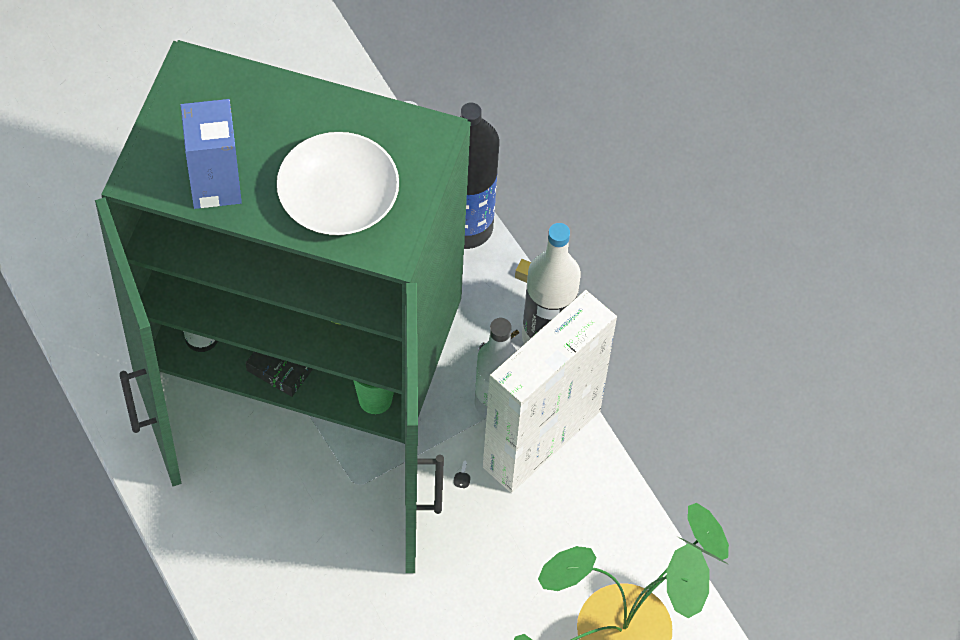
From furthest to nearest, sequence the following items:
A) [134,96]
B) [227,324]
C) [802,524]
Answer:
[802,524] → [134,96] → [227,324]

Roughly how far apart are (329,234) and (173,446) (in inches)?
17.20

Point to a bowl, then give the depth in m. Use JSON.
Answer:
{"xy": [338, 183], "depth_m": 2.918}

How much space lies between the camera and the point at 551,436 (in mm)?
3196

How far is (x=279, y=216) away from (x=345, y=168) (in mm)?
112

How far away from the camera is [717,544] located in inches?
116.56

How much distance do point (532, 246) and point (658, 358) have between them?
33.1 cm

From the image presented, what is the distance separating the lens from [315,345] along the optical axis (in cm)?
315.5

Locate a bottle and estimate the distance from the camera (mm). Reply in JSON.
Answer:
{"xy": [550, 282], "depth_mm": 3170}

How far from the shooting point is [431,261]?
2.984m

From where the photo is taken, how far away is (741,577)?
3.893m

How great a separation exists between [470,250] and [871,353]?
3.367 ft

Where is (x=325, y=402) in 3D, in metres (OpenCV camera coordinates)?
(-0.229, 0.122, 3.285)

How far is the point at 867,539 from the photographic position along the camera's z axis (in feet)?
12.914

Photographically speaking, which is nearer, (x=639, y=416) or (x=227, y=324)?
(x=227, y=324)

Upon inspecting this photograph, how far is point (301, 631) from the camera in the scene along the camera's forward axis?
312.0 cm

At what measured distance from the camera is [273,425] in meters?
3.277

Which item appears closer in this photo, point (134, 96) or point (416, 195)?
point (416, 195)

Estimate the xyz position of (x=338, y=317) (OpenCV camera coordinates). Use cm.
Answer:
(-19.2, -0.3, 300.1)
